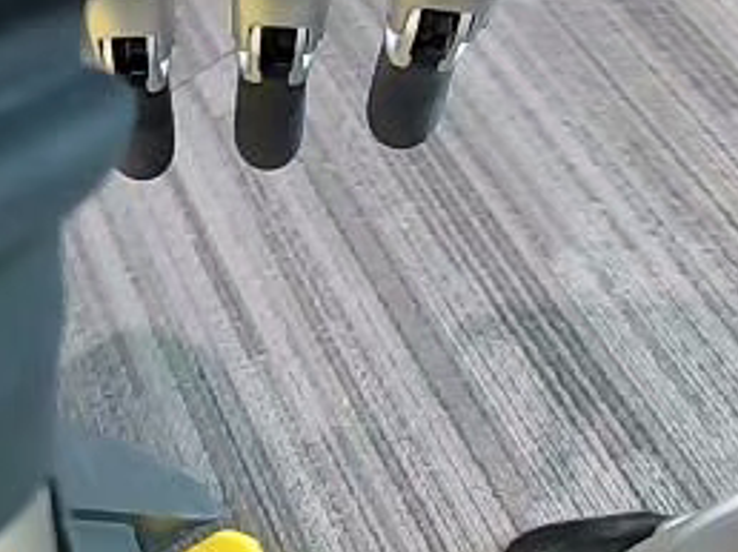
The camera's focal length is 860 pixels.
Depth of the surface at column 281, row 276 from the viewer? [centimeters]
Approximately 67 cm.

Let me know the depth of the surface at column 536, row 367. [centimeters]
62 cm, roughly.

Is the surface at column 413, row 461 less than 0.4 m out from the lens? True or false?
False

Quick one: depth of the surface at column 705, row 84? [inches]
Roughly 25 in.

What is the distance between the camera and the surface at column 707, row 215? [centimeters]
Maybe 62 cm.

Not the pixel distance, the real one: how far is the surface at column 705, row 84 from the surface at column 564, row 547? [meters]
About 0.33 m.

